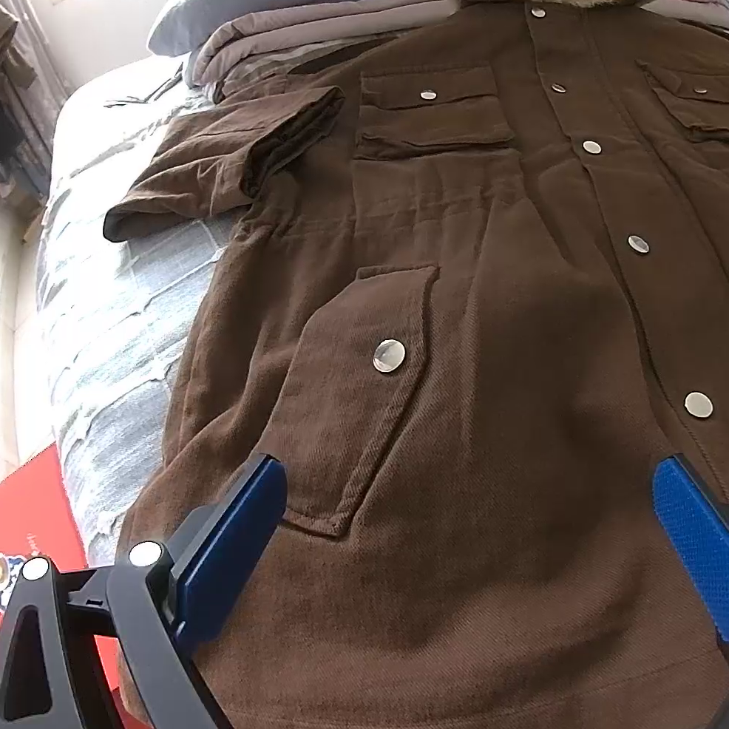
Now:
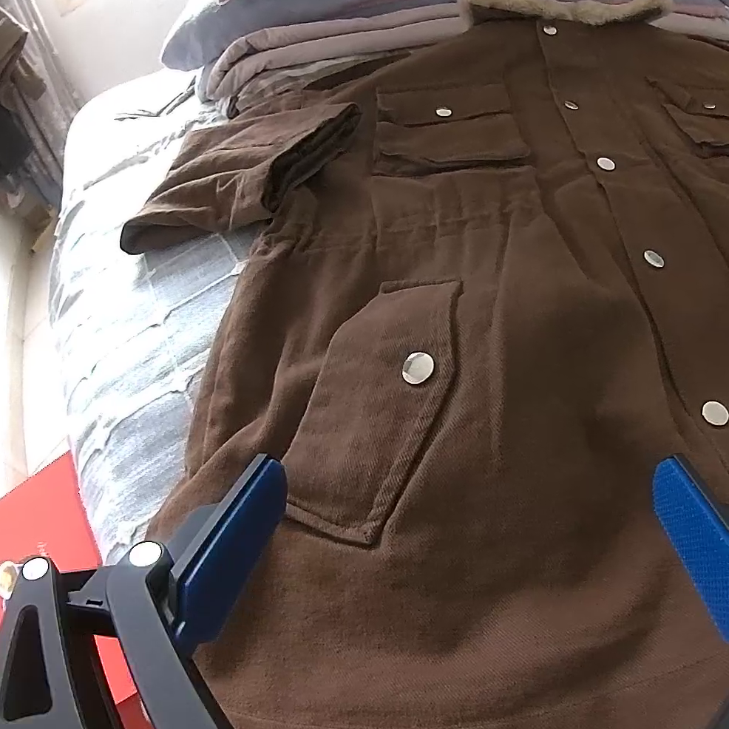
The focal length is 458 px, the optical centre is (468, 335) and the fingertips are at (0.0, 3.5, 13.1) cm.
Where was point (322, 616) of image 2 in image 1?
[293, 609]
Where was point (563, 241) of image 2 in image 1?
[545, 226]
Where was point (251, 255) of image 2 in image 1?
[230, 241]
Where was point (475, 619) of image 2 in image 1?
[444, 615]
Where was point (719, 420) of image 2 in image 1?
[703, 412]
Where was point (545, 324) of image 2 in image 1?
[522, 313]
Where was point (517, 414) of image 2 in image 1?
[489, 405]
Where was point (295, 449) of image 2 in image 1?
[266, 439]
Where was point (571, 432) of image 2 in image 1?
[546, 424]
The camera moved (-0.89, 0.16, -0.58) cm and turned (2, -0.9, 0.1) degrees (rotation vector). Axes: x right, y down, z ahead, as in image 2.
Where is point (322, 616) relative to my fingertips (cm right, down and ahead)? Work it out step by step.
Same point in image 1: (293, 609)
Lens distortion: too large to triangulate
Estimated depth ≈ 15.3 cm
Right of the camera ≈ -5.9 cm
Down from the camera ≈ 11.4 cm
Offset = (right, down, depth) − fingertips = (-5.9, 11.4, 15.3) − (0.0, 3.5, 13.1) = (-5.9, 7.9, 2.2) cm
Between the fingers? no
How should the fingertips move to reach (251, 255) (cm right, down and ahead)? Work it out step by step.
Same point in image 1: (230, 241)
Lens distortion: too large to triangulate
Estimated depth ≈ 30.6 cm
Right of the camera ≈ -15.9 cm
Down from the camera ≈ -5.9 cm
Offset = (right, down, depth) − fingertips = (-15.9, -5.9, 30.6) − (0.0, 3.5, 13.1) = (-15.9, -9.4, 17.5) cm
Between the fingers? no
